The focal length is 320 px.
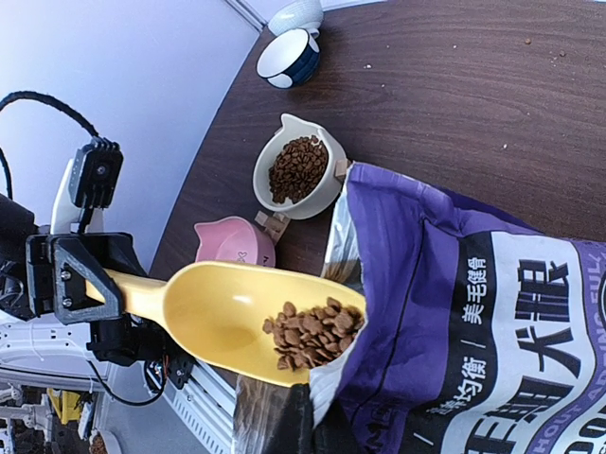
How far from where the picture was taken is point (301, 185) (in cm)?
41.4

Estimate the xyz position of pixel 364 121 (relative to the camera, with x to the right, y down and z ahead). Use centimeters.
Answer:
(7.9, -14.4, 42.7)

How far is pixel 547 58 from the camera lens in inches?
11.40

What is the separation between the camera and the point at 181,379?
474 mm

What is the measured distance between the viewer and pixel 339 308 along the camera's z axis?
146 millimetres

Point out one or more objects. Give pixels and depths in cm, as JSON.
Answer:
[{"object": "pet food", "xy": [312, 333], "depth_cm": 14.8}, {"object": "pink bowl", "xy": [232, 246], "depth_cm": 46.1}, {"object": "cream bowl", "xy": [329, 174], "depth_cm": 36.9}]

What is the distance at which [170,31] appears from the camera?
0.585m

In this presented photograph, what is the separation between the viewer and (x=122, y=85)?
54.8 centimetres

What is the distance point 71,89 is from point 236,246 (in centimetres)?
46.5

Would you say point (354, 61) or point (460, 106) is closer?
point (460, 106)

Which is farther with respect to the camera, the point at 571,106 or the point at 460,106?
the point at 460,106

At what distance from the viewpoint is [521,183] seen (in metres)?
0.283

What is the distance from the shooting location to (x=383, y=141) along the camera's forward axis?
399 millimetres

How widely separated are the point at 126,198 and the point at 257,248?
1.335 ft

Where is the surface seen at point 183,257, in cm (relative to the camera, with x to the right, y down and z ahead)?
(-23.5, 6.2, 57.5)

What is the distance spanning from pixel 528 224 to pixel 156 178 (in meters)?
0.689

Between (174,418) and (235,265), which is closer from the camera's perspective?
(235,265)

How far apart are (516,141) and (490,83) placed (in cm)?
9.1
